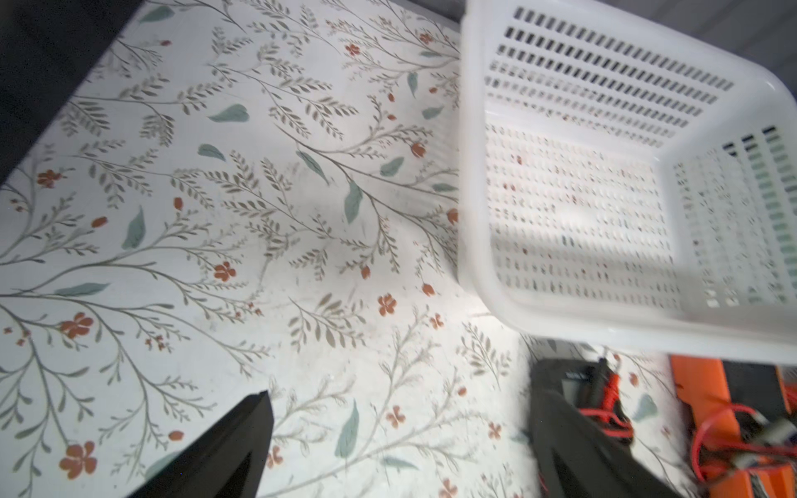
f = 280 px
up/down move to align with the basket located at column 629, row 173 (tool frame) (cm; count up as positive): +1.2
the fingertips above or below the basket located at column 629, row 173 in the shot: below
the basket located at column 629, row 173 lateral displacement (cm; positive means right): +28.2
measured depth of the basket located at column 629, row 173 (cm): 34.0
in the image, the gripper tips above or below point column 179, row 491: above
